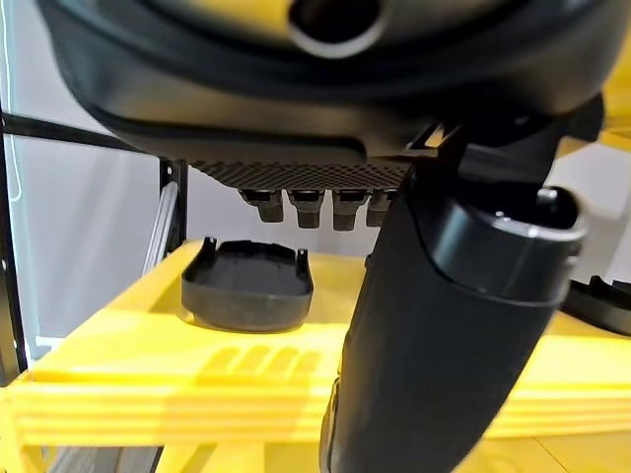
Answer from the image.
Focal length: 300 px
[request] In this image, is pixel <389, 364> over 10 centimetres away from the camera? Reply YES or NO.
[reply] NO
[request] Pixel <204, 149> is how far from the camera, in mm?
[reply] 62 millimetres
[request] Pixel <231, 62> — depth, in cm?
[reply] 4.4 centimetres
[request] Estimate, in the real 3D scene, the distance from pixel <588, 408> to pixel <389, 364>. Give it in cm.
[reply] 38.8 centimetres
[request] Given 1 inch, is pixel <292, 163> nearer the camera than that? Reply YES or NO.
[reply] NO
